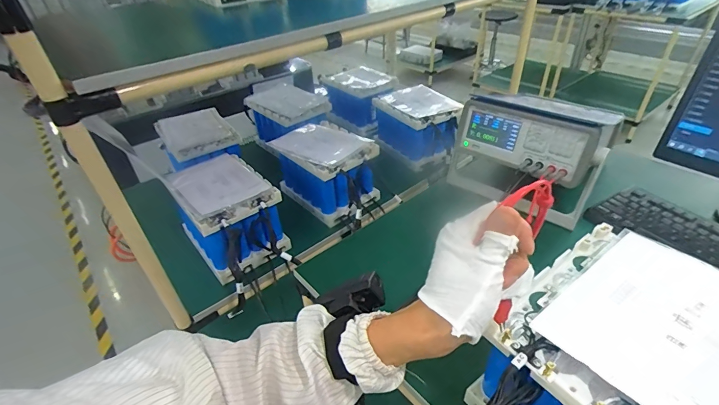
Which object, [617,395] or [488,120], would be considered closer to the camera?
[617,395]

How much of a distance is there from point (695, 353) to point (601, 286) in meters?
0.09

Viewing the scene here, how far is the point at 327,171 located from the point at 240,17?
1.465 feet

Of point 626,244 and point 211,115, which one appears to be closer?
point 626,244

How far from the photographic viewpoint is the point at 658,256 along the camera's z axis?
41.0 cm

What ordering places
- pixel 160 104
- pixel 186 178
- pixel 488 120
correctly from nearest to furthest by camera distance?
pixel 488 120, pixel 186 178, pixel 160 104

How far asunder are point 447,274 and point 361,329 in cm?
9.3

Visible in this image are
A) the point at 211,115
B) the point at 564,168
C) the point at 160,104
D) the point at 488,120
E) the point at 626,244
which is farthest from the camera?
the point at 160,104

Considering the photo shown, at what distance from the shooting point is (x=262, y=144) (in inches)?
51.51

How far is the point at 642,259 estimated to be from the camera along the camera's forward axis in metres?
0.41

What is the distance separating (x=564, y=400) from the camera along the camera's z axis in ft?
1.03

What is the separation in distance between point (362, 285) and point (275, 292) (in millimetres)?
543

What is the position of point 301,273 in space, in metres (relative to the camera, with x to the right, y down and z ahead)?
(-0.101, 0.124, 0.649)

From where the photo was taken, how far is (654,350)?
327 mm

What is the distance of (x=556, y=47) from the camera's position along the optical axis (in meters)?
2.37

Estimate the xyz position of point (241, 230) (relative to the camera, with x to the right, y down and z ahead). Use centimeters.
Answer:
(-24.6, 5.9, 77.9)

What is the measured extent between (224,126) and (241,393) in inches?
38.63

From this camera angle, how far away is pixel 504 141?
695mm

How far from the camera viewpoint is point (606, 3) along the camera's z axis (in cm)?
210.3

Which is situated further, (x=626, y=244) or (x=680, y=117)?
(x=680, y=117)

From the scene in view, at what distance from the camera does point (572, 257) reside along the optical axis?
0.43m

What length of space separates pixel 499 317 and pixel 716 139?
2.039 ft

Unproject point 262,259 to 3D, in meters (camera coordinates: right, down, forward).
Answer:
(-0.224, 0.131, 0.860)
